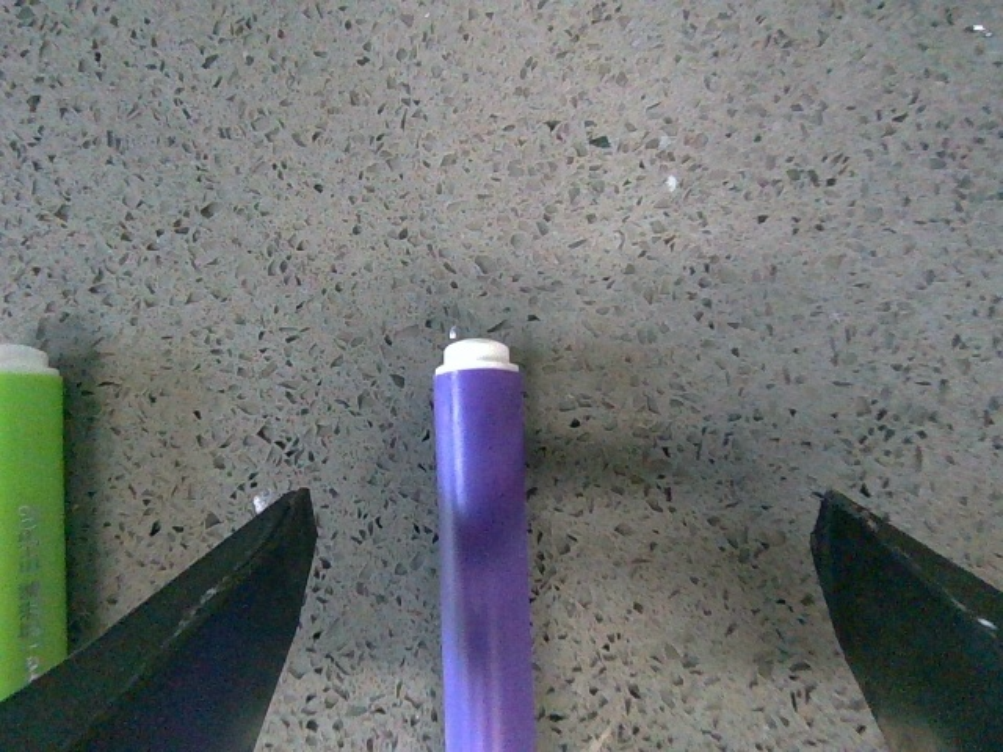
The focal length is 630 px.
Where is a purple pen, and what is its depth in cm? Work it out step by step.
Pixel: (478, 387)
Edge pixels: (440, 547), (526, 544)
Size in pixels = √((526 − 440)² + (547 − 544)²) = 86 px
Actual size ≈ 1.5 cm
Depth = focal length × actual size / size in pixels = 630 × 1.5 / 86 = 11.0 cm
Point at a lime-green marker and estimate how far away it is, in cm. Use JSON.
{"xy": [33, 539], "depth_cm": 11.0}
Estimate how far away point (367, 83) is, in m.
0.128
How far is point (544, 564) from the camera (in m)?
0.115
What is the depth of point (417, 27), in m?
0.130
